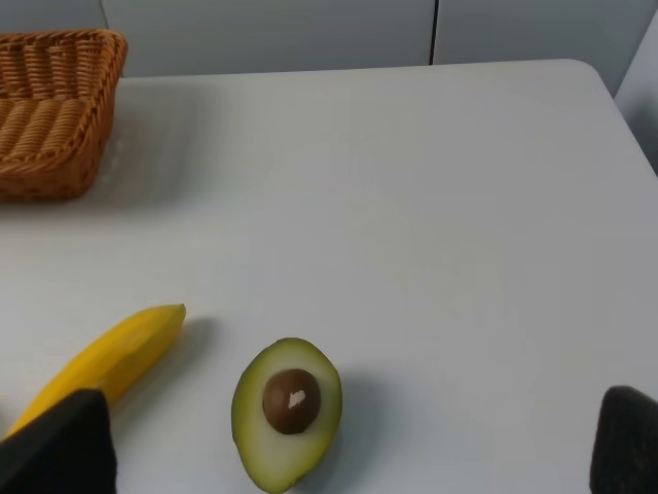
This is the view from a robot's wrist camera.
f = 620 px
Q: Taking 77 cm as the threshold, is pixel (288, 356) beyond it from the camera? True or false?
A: false
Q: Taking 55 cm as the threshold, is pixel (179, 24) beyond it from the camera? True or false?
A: true
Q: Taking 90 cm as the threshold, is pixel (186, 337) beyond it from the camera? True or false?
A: false
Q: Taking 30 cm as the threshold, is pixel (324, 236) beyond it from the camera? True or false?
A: true
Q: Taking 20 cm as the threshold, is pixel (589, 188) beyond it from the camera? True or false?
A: true
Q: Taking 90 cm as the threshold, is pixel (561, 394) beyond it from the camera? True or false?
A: false
